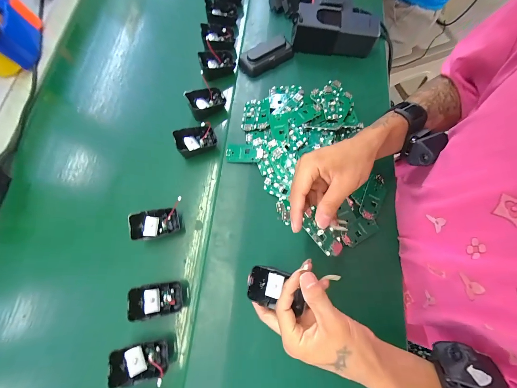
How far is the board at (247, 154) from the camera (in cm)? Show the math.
Opposite edges: (225, 153), (264, 153)
Physical span ≈ 6.5 cm
Span in pixels = 264 − 225 = 39 px
Focal length ≈ 230 px
Distance from the camera = focal length × physical span / span in pixels = 230 × 6.5 / 39 = 38.3 cm
